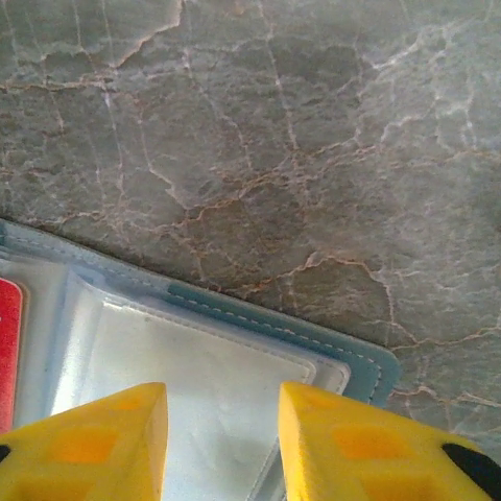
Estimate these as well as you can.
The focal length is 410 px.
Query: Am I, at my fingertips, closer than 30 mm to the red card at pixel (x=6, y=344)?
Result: No.
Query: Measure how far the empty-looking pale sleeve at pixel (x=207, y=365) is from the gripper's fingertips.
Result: The gap is 1.3 cm.
